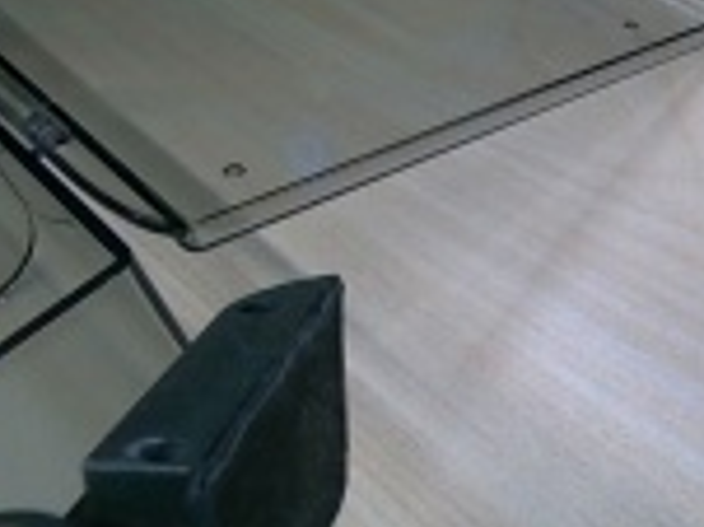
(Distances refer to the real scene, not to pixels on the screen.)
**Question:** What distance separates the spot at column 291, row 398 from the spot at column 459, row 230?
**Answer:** About 10 cm.

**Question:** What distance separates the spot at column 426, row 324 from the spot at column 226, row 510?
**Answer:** About 10 cm.

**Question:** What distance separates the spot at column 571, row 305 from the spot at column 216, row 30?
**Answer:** About 12 cm.

